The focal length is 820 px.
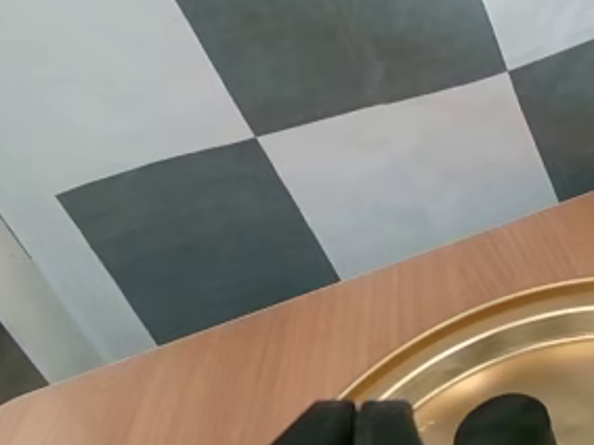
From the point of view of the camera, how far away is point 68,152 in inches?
21.49

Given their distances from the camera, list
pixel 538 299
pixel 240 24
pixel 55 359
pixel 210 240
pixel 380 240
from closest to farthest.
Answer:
pixel 538 299 → pixel 240 24 → pixel 380 240 → pixel 210 240 → pixel 55 359

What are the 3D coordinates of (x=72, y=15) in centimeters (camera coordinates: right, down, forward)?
(-12.3, -11.6, 48.7)

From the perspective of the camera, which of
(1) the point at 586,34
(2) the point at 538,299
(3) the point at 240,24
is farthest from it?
(3) the point at 240,24

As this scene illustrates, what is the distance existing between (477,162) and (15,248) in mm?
324

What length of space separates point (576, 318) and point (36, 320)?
45.3 cm

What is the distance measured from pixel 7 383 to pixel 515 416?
2.471 metres

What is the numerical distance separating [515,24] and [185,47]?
0.606 feet

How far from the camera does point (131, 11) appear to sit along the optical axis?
1.560 feet

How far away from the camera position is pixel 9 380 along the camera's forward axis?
2.473 m

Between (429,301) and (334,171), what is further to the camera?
(334,171)

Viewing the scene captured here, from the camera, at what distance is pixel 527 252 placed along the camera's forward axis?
412 mm

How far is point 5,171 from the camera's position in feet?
1.868

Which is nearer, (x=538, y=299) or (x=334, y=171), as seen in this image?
(x=538, y=299)

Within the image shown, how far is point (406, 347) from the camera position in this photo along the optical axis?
0.262m

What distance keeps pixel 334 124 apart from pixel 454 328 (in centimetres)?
23.2

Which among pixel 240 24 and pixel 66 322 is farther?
pixel 66 322

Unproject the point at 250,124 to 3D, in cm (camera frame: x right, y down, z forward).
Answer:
(-2.5, -5.7, 49.3)

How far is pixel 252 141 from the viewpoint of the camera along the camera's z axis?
49.9 centimetres

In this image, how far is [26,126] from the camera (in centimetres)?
54.4

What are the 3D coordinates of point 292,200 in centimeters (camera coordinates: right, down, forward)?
(-0.1, -1.4, 51.5)

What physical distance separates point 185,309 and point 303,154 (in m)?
0.164

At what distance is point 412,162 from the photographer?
1.545 feet
